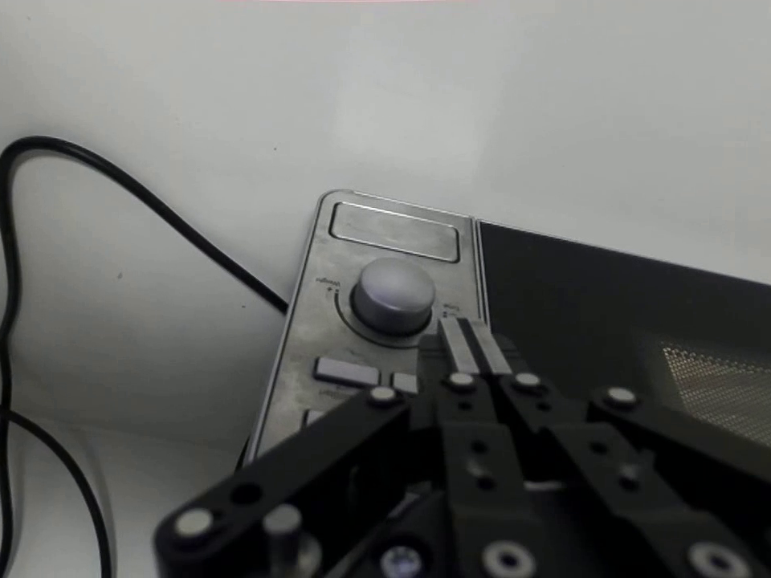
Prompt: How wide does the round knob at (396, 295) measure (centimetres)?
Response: Something like 3.1 cm.

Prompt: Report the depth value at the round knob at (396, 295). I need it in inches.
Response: Approximately 8.2 in.

